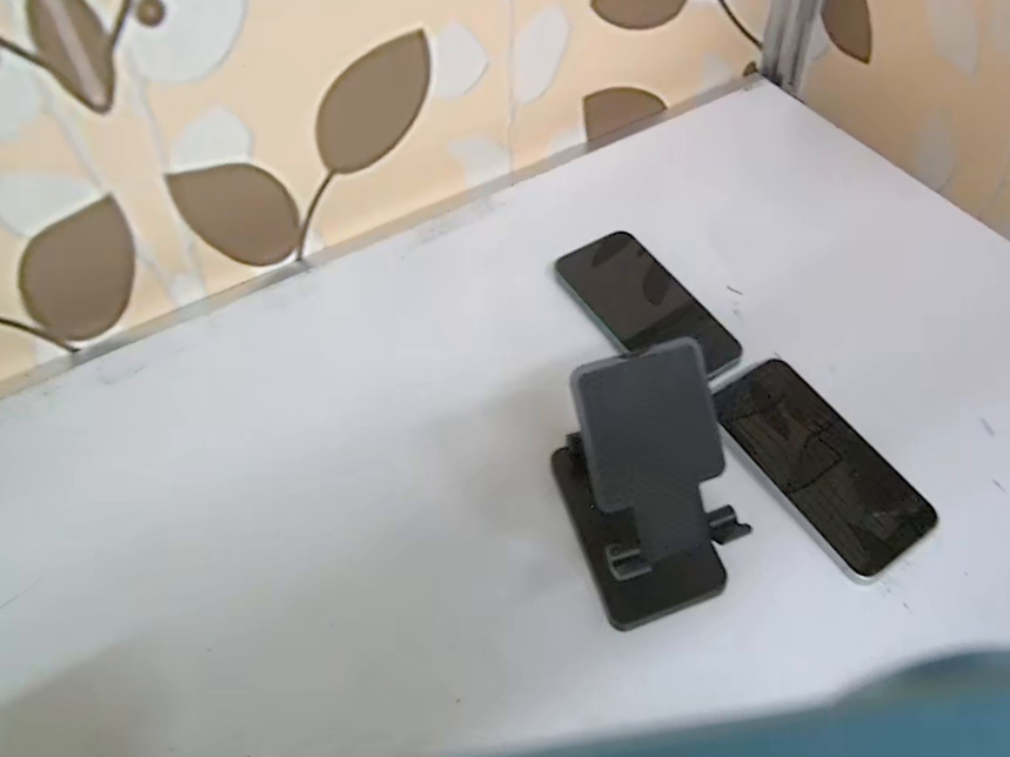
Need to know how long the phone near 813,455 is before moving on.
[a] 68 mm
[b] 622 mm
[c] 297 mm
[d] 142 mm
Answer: d
